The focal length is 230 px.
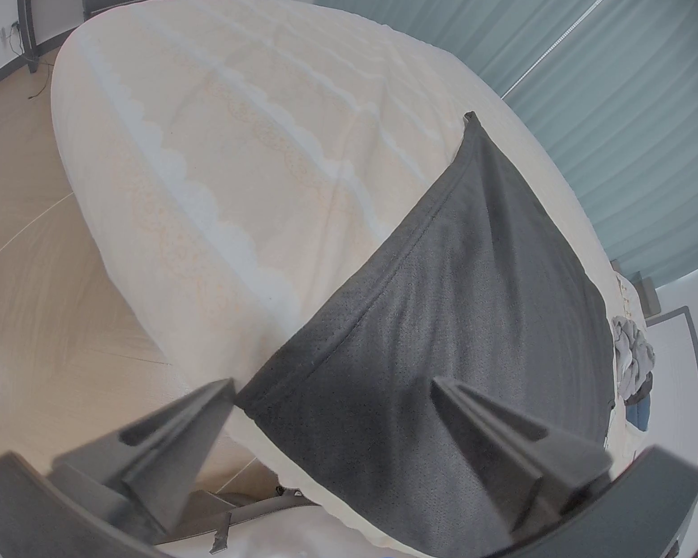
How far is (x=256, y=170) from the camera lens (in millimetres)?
106

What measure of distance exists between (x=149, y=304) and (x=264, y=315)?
0.055 metres

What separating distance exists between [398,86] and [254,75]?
0.183m

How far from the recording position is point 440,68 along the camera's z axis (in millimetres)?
430

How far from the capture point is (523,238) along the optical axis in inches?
8.88

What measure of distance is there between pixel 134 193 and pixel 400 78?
33.0 cm

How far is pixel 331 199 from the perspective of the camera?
120mm

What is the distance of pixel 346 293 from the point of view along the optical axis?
10.7cm

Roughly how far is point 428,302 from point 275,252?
0.286 ft

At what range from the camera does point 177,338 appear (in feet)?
0.273

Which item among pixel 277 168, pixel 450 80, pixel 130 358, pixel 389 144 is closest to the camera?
pixel 277 168

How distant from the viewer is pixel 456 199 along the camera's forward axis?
0.590ft

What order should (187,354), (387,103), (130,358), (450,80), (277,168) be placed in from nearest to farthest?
(187,354) < (277,168) < (387,103) < (130,358) < (450,80)

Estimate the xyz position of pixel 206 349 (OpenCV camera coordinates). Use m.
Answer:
(-0.057, 0.029, 0.083)

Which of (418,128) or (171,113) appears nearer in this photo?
(171,113)

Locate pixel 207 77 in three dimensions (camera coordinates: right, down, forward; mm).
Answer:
(-97, -142, 111)

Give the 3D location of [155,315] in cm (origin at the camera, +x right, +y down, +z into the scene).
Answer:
(-8.5, 1.7, 8.2)

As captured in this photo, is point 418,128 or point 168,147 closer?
point 168,147

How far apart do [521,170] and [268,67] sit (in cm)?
43.8

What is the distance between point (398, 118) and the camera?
0.191 meters

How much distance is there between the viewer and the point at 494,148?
27.5cm

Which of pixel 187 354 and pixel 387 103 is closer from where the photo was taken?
pixel 187 354

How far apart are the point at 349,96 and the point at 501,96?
1520 mm
